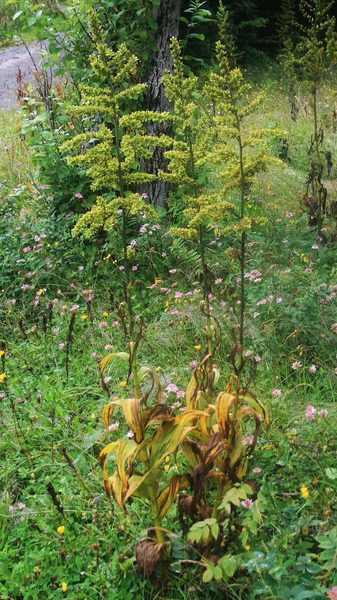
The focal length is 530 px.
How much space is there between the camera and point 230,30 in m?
10.9

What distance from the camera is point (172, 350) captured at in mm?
3562

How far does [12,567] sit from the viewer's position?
2305 millimetres

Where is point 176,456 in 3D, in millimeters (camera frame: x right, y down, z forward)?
(36, 744, 2498)

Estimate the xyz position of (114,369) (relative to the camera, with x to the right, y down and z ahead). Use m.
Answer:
(-0.36, 0.46, 3.49)

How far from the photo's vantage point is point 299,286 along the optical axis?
3.49 meters

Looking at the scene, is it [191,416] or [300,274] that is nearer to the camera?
[191,416]

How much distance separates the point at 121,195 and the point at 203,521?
1.31 m

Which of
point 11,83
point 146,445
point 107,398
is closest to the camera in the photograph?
point 146,445

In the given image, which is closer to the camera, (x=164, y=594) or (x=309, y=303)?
(x=164, y=594)

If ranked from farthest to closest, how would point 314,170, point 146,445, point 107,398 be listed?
point 314,170 > point 107,398 > point 146,445

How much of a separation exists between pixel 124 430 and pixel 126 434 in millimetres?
62

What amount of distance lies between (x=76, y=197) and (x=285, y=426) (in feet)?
10.0

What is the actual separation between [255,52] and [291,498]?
1256cm

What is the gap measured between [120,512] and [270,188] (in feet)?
12.3

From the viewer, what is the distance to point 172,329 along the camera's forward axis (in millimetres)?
3670

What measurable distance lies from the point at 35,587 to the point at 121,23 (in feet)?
14.5

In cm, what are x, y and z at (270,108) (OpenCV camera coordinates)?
(169, -317, 876)

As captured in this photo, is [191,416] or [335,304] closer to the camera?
[191,416]

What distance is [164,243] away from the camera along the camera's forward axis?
4586 mm

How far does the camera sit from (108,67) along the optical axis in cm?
206

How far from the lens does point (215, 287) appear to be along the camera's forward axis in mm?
4020

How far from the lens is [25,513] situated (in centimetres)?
250
